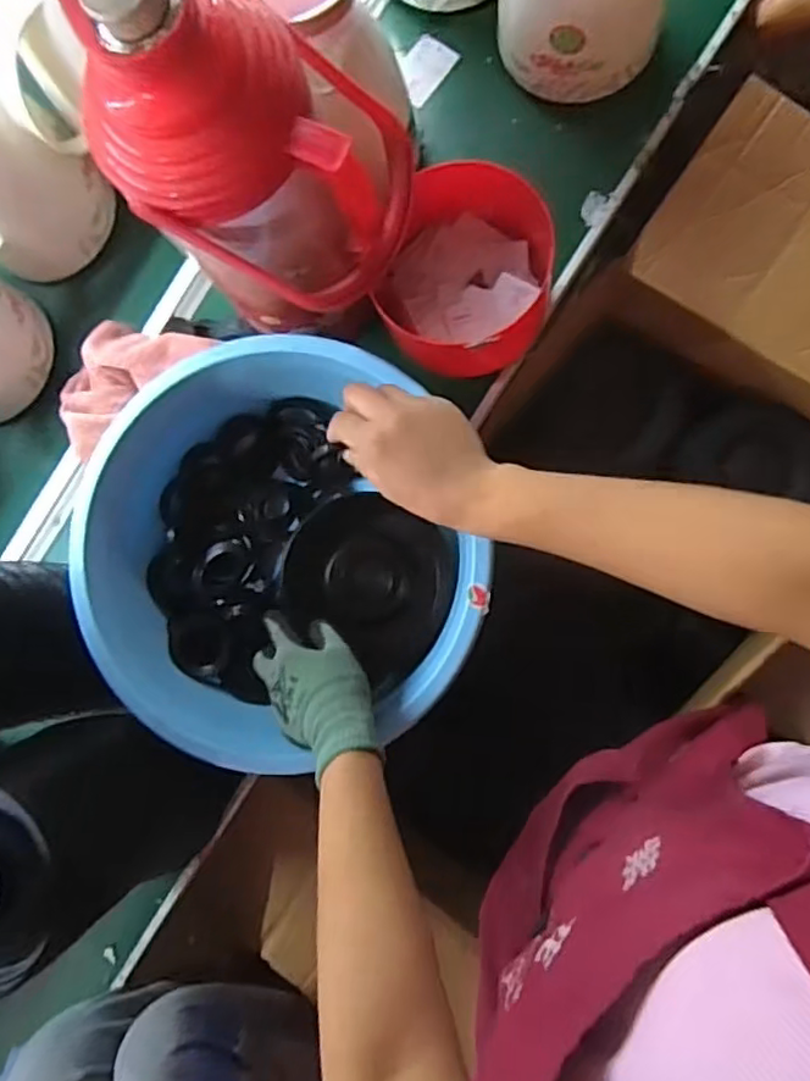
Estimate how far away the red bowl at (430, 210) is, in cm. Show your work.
Endpoints: (467, 160), (465, 378)
True size ≈ 21.2 cm
Size in pixels = √((467 − 465)² + (378 − 160)²) = 218 px
Focal length ≈ 720 px
Depth = focal length × true size / size in pixels = 720 × 21.2 / 218 = 70.0 cm
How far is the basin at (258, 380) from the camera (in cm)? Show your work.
Endpoints: (278, 336), (278, 776)
True size ≈ 41.4 cm
Size in pixels = 776 − 336 = 440 px
Depth = focal length × true size / size in pixels = 720 × 41.4 / 440 = 67.7 cm
